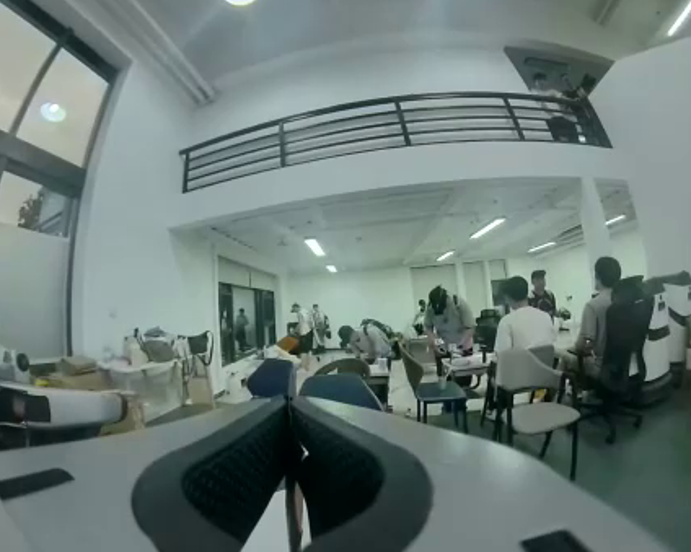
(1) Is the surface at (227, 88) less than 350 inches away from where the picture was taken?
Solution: yep
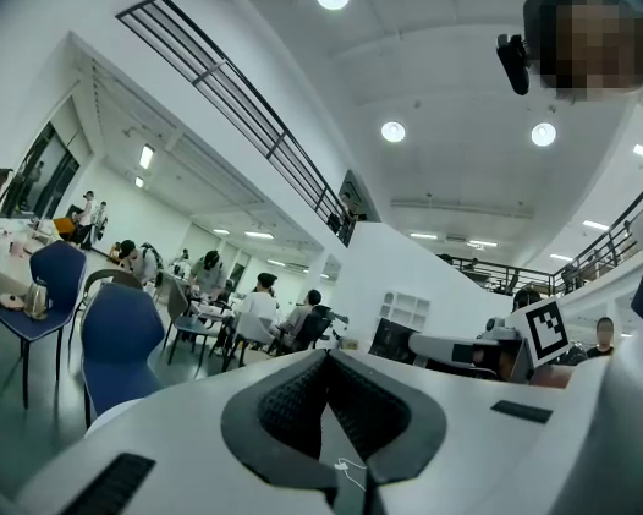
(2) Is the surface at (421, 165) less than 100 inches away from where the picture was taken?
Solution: nope
